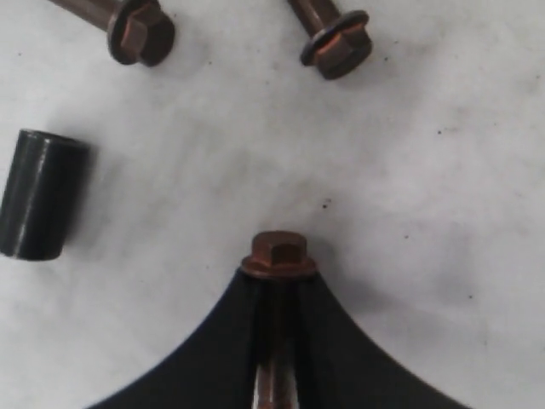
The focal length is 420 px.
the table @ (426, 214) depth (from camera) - 11.8 centimeters
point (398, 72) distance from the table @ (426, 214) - 4.0 centimeters
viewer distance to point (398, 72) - 11.7 centimeters
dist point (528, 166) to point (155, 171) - 10.4 centimeters
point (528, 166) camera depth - 11.6 centimeters
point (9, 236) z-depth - 10.8 centimeters
